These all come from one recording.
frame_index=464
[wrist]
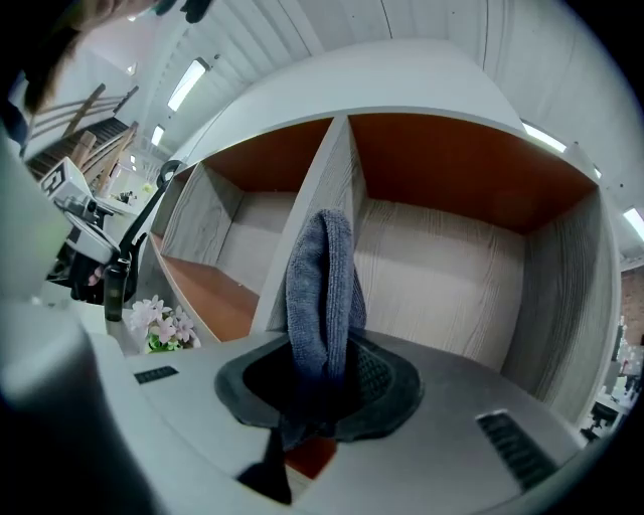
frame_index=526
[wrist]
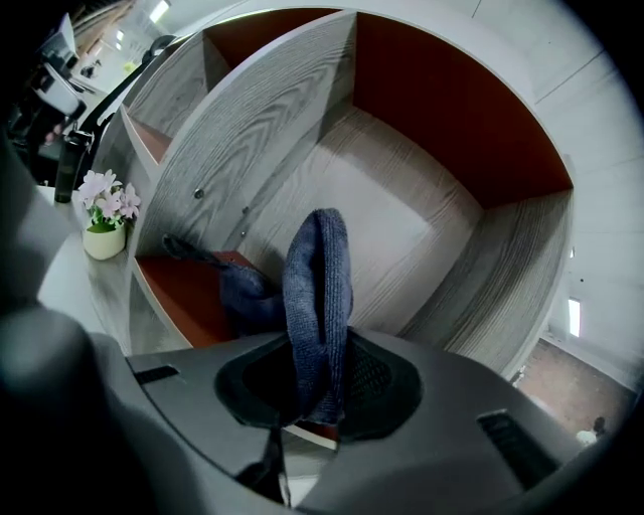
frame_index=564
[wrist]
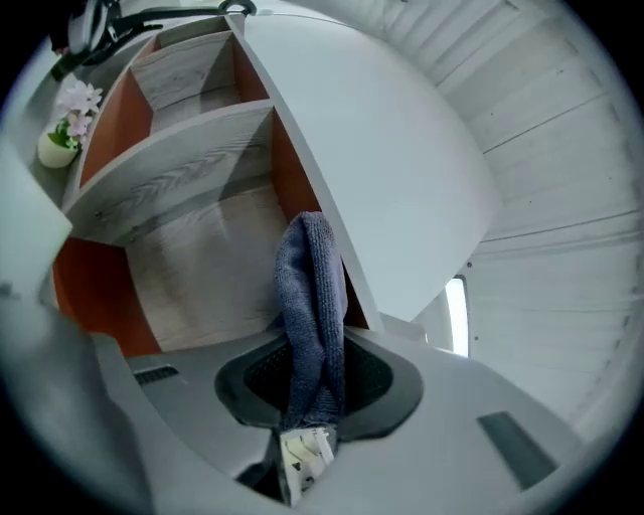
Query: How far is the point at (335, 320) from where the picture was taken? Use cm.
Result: About 7.6 cm.
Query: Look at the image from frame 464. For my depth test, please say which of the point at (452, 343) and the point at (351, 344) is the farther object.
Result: The point at (452, 343).
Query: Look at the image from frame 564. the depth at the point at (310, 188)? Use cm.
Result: About 9.8 cm.
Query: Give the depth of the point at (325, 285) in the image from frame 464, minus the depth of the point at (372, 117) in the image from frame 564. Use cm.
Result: -21.6 cm.
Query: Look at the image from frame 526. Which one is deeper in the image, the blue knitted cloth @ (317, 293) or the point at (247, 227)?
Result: The point at (247, 227).
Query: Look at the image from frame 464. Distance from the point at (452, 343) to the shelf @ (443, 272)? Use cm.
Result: About 9.0 cm.
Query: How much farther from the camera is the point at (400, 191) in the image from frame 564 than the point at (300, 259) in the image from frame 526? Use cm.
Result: 20.9 cm.
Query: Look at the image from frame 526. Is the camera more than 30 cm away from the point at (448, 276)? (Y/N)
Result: N.
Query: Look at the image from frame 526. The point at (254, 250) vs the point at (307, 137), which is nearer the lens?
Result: The point at (307, 137).
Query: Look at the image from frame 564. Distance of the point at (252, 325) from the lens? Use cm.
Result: About 19.7 cm.
